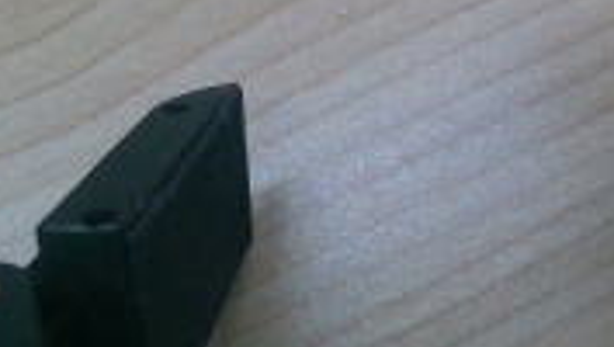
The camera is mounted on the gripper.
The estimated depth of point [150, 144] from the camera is 8.0 centimetres.
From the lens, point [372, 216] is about 10.7 centimetres away.
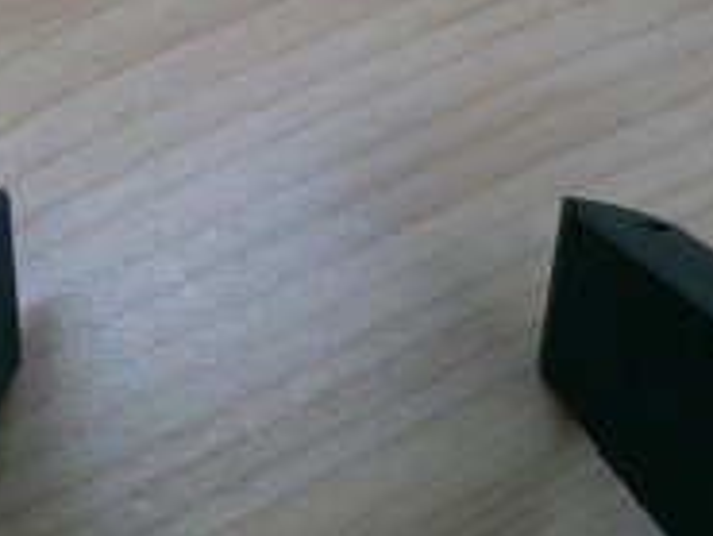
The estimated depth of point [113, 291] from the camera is 10.6 centimetres.
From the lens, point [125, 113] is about 11.8 centimetres away.
